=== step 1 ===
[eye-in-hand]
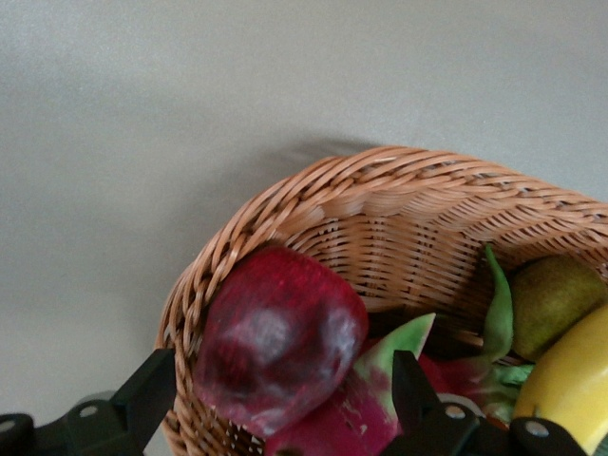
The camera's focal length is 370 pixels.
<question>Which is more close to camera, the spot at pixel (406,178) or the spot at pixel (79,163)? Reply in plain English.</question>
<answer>Looks like the spot at pixel (406,178).</answer>
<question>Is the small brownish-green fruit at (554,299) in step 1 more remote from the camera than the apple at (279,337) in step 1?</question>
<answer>yes</answer>
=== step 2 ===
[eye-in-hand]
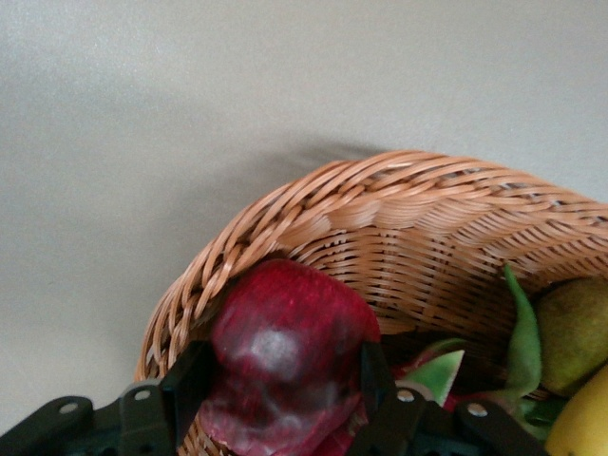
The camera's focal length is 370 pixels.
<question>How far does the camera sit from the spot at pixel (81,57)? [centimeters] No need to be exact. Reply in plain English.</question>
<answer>Maybe 18 centimetres.</answer>
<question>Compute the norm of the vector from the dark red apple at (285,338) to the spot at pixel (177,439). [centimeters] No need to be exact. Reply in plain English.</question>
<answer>roughly 5 centimetres</answer>
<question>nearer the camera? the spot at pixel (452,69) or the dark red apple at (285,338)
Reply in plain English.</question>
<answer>Looks like the dark red apple at (285,338).</answer>
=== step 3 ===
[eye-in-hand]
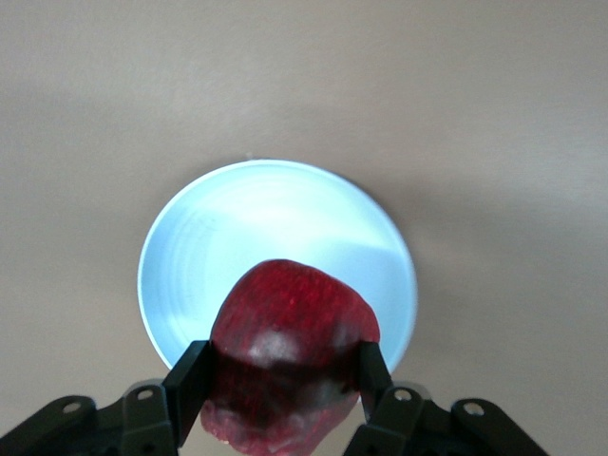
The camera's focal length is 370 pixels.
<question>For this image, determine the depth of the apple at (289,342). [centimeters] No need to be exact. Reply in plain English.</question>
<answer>13 centimetres from the camera.</answer>
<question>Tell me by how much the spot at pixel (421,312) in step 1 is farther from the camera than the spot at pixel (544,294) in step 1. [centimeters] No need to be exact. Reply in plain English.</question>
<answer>Approximately 3 centimetres.</answer>
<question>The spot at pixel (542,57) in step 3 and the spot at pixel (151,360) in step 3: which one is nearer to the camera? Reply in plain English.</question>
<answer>The spot at pixel (542,57) in step 3 is closer to the camera.</answer>
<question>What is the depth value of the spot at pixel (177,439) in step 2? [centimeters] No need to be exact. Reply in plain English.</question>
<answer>12 centimetres.</answer>
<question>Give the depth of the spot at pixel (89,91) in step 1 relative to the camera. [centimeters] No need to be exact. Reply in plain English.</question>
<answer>The depth is 20 centimetres.</answer>
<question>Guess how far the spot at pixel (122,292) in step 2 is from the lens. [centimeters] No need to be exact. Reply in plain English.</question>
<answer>Roughly 21 centimetres from the viewpoint.</answer>
